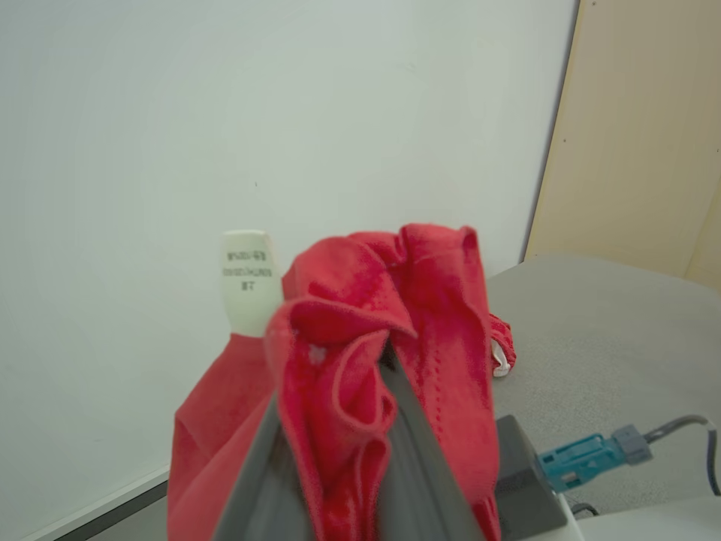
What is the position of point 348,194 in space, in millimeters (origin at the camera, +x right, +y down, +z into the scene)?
(-28, -171, 834)

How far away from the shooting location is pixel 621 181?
132.9cm

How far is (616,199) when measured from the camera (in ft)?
4.44

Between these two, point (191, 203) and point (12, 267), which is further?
point (191, 203)

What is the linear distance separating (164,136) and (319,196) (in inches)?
12.68

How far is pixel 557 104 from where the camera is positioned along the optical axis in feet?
5.01

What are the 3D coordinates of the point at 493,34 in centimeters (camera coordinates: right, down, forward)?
(38.4, -68.0, 109.0)

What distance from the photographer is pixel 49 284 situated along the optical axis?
462 mm

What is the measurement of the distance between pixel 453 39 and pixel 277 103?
0.58m

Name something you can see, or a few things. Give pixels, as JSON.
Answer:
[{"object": "white label", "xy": [246, 282]}]

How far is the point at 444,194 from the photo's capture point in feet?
3.63

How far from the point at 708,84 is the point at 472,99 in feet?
2.25

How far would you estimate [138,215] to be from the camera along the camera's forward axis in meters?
0.53

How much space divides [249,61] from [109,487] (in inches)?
30.45

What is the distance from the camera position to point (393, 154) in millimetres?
909

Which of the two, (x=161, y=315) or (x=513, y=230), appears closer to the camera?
(x=161, y=315)

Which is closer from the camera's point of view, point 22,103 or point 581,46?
point 22,103

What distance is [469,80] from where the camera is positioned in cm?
106.0
